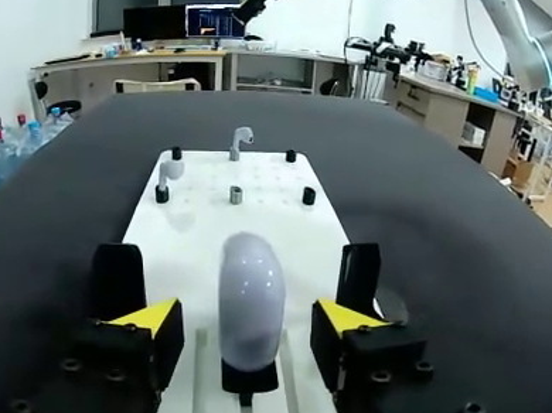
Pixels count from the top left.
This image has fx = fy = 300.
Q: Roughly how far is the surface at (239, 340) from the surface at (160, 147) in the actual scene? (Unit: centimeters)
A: Estimated: 29.7 centimeters.
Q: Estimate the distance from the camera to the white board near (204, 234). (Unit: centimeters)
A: Roughly 20.4 centimeters from the viewpoint.
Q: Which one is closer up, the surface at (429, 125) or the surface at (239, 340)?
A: The closer one is the surface at (239, 340).
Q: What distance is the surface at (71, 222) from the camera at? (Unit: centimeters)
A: The camera is 20.2 centimeters from the surface at (71, 222).
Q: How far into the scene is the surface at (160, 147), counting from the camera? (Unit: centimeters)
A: About 33.7 centimeters.
